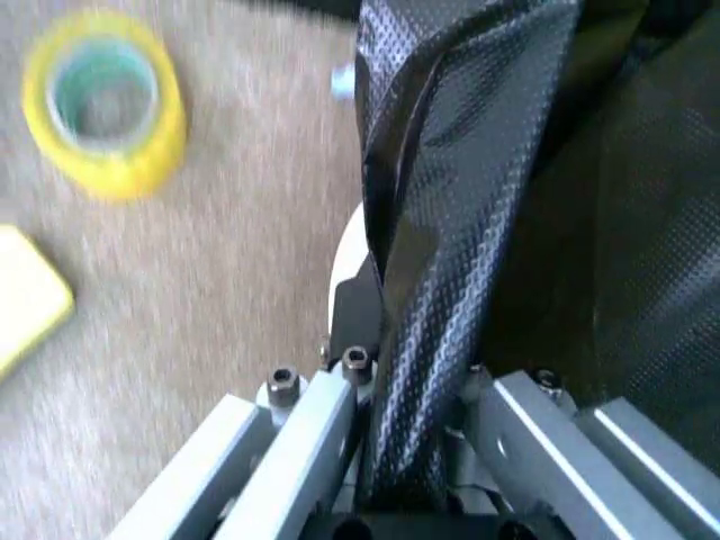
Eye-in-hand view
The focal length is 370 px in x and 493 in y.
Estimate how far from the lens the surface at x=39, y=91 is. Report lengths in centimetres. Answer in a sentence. Looking through the camera, the surface at x=39, y=91 is about 30.8 cm away.
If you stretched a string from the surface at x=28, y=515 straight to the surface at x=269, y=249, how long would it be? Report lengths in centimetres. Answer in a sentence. The 3D distance between the surface at x=28, y=515 and the surface at x=269, y=249 comes to 25.7 cm.
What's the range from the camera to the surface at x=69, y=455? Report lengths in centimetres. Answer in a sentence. The z-distance from the camera to the surface at x=69, y=455 is 30.7 cm.
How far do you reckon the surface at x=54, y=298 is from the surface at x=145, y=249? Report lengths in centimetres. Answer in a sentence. distance from the surface at x=54, y=298 to the surface at x=145, y=249 is roughly 7.7 cm
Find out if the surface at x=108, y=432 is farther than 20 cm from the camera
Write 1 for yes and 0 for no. 1
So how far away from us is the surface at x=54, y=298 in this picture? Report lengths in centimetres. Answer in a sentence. The camera sees the surface at x=54, y=298 at a depth of 30.1 cm.
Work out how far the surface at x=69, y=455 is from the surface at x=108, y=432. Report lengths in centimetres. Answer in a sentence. In the real scene, the surface at x=69, y=455 and the surface at x=108, y=432 are separated by 3.1 cm, point to point.
